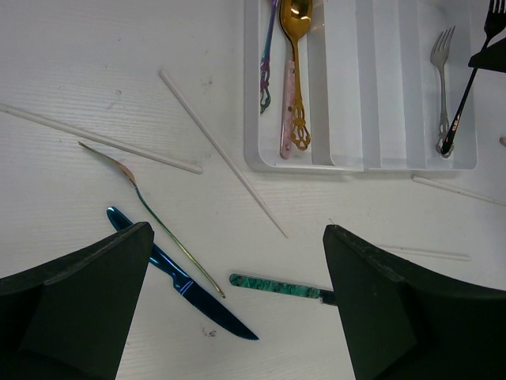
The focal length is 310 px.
If the robot picked up the thin gold-handled utensil at (296, 12), it would carry it to the knife at (185, 285) by moving it to the left in the frame.
Vertical direction in the photo, the thin gold-handled utensil at (296, 12) to the knife at (185, 285): down.
